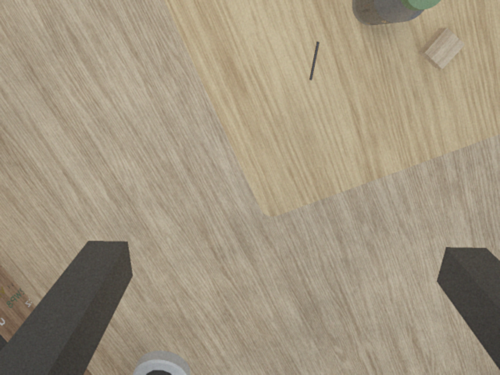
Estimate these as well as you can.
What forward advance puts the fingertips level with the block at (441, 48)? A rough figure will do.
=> Approx. 31 centimetres
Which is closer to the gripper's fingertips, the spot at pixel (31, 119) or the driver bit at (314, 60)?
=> The driver bit at (314, 60)
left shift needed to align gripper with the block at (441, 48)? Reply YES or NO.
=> NO
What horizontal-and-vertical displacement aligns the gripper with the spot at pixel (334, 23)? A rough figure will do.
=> Right by 8 centimetres, up by 7 centimetres
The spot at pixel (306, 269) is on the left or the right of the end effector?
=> Right
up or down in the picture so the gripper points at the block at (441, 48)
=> Up
